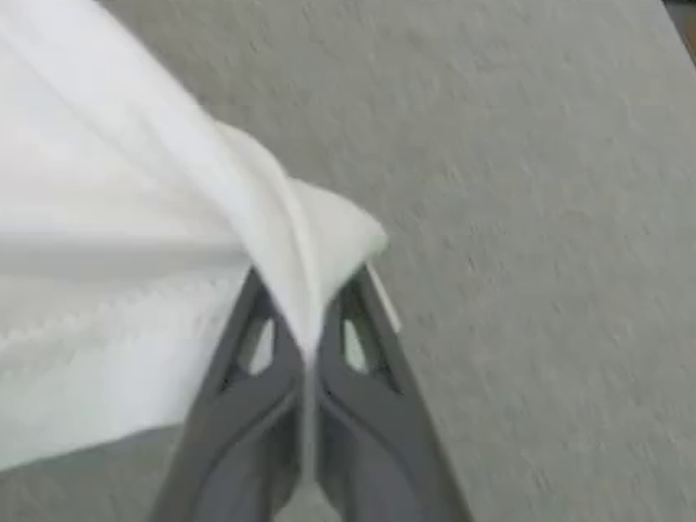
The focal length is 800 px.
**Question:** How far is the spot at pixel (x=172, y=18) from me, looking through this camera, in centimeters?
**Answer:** Roughly 21.2 centimeters.

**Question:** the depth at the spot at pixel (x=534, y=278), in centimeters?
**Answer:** 22.7 centimeters or so.

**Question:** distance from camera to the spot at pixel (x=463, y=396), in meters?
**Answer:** The depth is 0.203 meters.

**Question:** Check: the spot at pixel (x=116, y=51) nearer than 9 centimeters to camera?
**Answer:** no

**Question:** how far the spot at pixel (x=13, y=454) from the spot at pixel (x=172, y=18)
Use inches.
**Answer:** About 4.7 inches.

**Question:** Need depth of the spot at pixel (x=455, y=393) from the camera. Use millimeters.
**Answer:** Looks like 202 millimeters.

